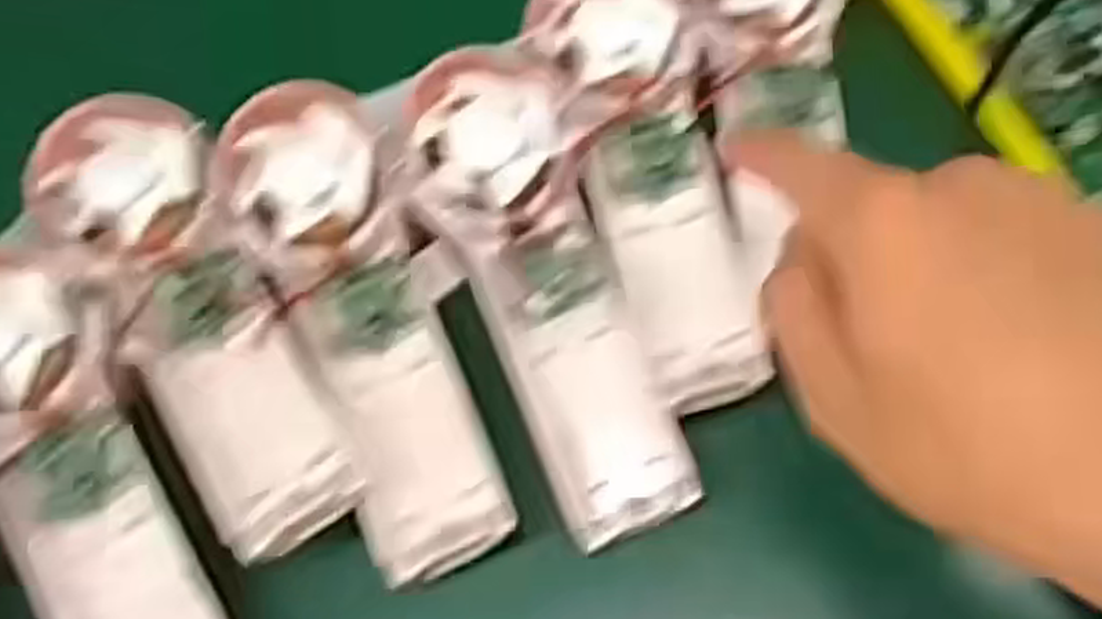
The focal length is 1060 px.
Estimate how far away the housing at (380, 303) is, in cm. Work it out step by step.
Edges: (264, 88), (466, 565)
Actual size ≈ 17.6 cm
Size in the image = √((466 - 264)² + (565 - 88)²) = 518 px
Distance = focal length · actual size / size in the image = 1060 · 17.6 / 518 = 36.0 cm
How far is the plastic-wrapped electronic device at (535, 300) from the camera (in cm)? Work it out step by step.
Edges: (452, 50), (625, 537)
Actual size ≈ 18.2 cm
Size in the image = √((625 - 452)² + (537 - 50)²) = 517 px
Distance = focal length · actual size / size in the image = 1060 · 18.2 / 517 = 37.3 cm
